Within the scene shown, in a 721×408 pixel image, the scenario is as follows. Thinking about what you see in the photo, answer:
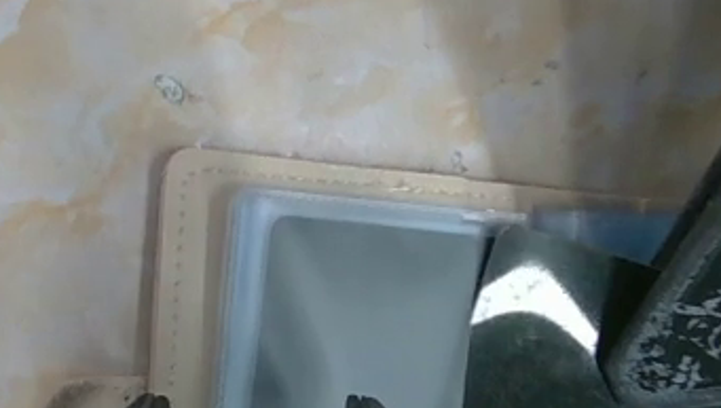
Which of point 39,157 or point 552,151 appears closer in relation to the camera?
point 39,157

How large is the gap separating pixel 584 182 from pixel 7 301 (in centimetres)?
11.7

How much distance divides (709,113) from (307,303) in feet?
0.330

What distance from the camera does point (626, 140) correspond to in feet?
0.655

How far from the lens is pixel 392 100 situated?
0.177m

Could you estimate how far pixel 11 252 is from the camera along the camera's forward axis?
0.149m

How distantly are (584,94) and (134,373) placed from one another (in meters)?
0.106

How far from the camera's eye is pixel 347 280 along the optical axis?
0.170 m

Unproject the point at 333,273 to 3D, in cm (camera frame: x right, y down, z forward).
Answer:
(-0.6, 1.3, 16.9)

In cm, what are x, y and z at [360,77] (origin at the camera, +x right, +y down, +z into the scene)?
(-0.1, -2.3, 17.5)

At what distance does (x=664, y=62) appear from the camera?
0.203 m

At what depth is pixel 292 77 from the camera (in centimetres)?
16.9

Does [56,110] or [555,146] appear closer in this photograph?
[56,110]

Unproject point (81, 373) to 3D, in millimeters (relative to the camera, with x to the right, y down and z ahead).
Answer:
(-49, 29, 154)

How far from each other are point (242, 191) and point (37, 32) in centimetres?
4.3

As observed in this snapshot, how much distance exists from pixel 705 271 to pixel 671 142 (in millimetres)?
51

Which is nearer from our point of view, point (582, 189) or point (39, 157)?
point (39, 157)

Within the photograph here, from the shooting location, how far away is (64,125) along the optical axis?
15.2 cm

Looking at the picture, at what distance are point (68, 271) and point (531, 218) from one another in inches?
3.58

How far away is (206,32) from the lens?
16.2 cm

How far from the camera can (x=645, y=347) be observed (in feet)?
0.558
